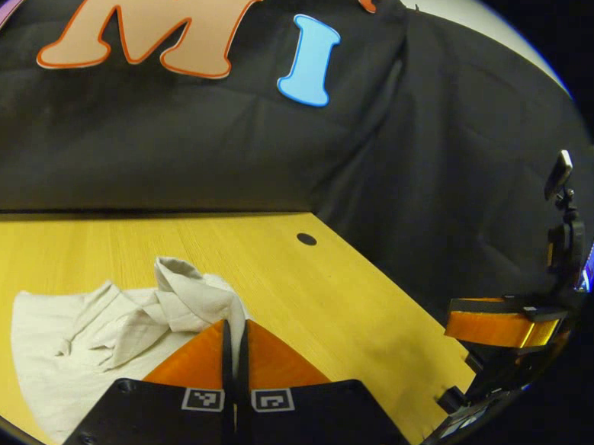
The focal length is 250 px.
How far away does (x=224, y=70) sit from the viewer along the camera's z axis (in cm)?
33.1

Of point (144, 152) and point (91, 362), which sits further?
point (144, 152)

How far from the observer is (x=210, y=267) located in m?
0.367

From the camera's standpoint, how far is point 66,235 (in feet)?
0.881

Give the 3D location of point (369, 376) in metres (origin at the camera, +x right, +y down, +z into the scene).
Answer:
(0.119, 0.241, 0.270)

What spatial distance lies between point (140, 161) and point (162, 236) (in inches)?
6.30

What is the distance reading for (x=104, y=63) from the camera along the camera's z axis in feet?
0.642

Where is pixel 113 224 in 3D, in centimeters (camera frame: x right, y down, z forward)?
(-33.2, 0.5, 35.3)

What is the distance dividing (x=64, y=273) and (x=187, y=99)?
0.366 meters

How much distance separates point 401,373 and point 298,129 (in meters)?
0.567

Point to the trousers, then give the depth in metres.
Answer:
(95, 340), 0.154 metres

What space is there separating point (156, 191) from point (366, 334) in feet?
1.533

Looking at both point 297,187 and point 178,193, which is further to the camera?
point 297,187

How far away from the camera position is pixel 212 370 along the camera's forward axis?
8.1 cm

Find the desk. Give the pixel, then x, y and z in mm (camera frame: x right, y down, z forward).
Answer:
(346,301), at (96, 160, 419)

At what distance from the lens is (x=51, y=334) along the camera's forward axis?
129 millimetres

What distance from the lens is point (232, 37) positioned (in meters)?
0.300

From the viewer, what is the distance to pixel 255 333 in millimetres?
124

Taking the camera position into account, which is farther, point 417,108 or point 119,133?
point 417,108
